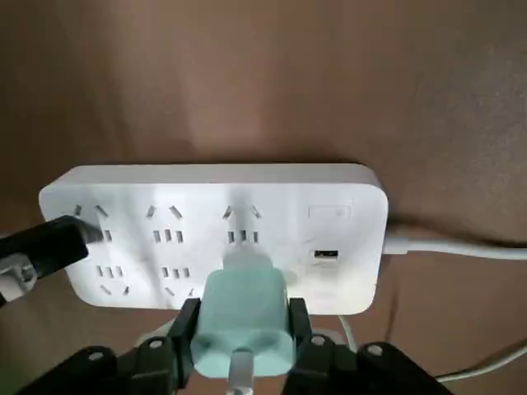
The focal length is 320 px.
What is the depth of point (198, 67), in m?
0.158
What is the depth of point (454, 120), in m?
0.163
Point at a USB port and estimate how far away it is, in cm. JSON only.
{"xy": [321, 254], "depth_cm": 17.0}
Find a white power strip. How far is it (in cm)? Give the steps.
Position in the image: (170, 220)
Opposite edges: (104, 239), (383, 239)
Apparent span = 383 - 104 = 279 px
Physical span ≈ 15.0 cm
Depth = focal length * physical span / apparent span = 320 * 15.0 / 279 = 17.2 cm
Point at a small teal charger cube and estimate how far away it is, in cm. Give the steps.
Position in the image: (244, 316)
Opposite edges: (197, 322), (288, 319)
Apparent span = sqrt((288 - 197)^2 + (322 - 319)^2) = 91 px
Physical span ≈ 3.7 cm
Depth = focal length * physical span / apparent span = 320 * 3.7 / 91 = 13.0 cm
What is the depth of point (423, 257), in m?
0.203
